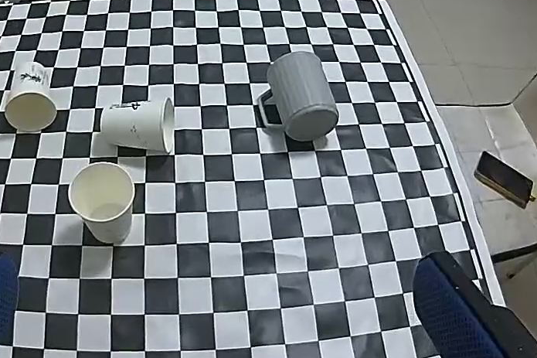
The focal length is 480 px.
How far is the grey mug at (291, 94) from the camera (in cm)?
65.8
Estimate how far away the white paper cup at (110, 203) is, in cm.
52.6
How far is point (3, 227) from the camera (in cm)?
55.0
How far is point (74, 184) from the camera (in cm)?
50.2
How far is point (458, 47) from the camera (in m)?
1.90
